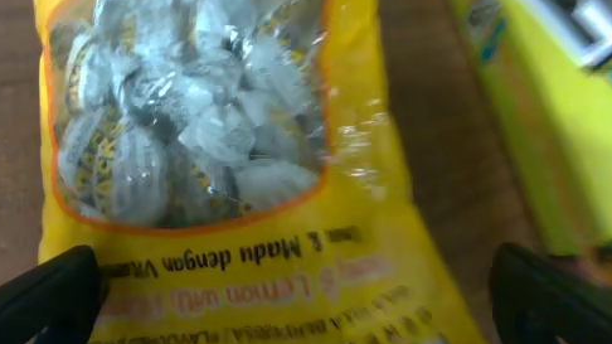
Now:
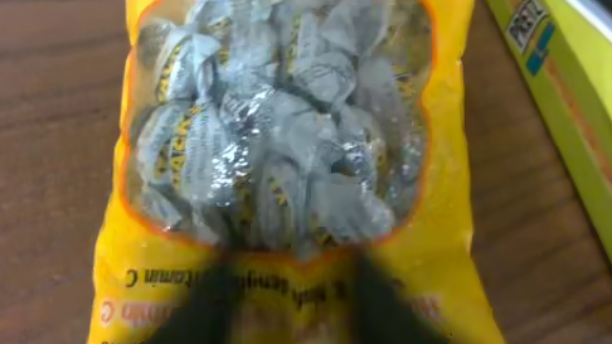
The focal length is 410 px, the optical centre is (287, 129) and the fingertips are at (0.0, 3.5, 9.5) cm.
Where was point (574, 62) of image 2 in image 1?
[520, 52]
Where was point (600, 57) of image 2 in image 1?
[541, 48]
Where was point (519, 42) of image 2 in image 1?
[472, 34]
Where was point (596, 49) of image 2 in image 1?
[539, 41]
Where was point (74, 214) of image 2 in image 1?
[25, 182]
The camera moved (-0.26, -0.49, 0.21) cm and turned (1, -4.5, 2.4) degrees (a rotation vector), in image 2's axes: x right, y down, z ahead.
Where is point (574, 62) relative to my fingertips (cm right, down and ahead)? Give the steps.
Same point in image 1: (520, 52)
Lens distortion: small
Without the rotation = (520, 52) rotated by (-1, 4.5, -2.4) degrees = (560, 45)
Parallax in y = 45 - 62 = -17 px
Pixels from centre = 45 - 129 = -84 px
Depth = (focal length * move down - pixels from centre * move ahead) / parallax = (410 * (-0.49) - (-84) * 0.21) / (-17) = (-200.9 - (-17.64)) / (-17) = -183.26 / (-17) = 10.8 cm
Right of the camera = (x - centre x) * depth / focal length = (574 - 287) * 10.8 / 410 = 7.6 cm
Down from the camera = (y - centre y) * depth / focal length = (62 - 129) * 10.8 / 410 = -1.8 cm
Offset = (right, down, depth) - fingertips = (7.6, -1.8, 10.8) - (0.0, 3.5, 9.5) = (7.6, -5.3, 1.3) cm
Between the fingers? no
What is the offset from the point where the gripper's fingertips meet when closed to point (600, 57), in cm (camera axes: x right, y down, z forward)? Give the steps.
Same point in image 1: (541, 48)
Lens distortion: small
Without the rotation = (541, 48) rotated by (-1, 4.5, -2.4) degrees = (583, 39)
Parallax in y = 39 - 57 = -18 px
Pixels from centre = 39 - 129 = -90 px
Depth = (focal length * move down - pixels from centre * move ahead) / parallax = (410 * (-0.49) - (-90) * 0.21) / (-18) = (-200.9 - (-18.9)) / (-18) = -182 / (-18) = 10.1 cm
Right of the camera = (x - centre x) * depth / focal length = (600 - 287) * 10.1 / 410 = 7.7 cm
Down from the camera = (y - centre y) * depth / focal length = (57 - 129) * 10.1 / 410 = -1.8 cm
Offset = (right, down, depth) - fingertips = (7.7, -1.8, 10.1) - (0.0, 3.5, 9.5) = (7.7, -5.3, 0.6) cm
Between the fingers? no
